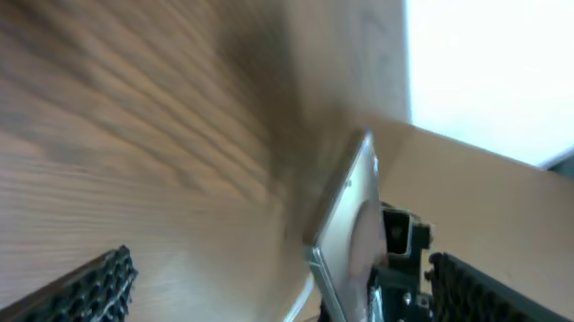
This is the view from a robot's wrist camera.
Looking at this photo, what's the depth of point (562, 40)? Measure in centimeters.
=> 40
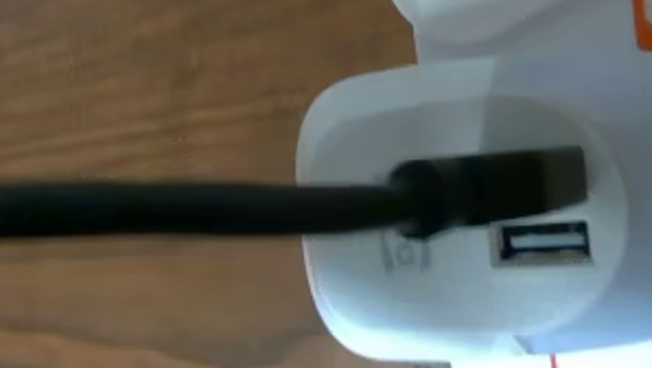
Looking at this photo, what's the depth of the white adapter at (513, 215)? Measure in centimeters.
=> 8
